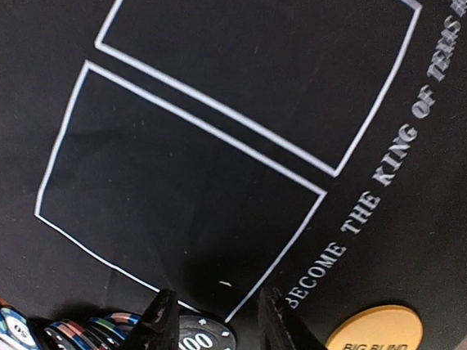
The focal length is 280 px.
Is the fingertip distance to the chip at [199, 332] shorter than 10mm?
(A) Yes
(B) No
(B) No
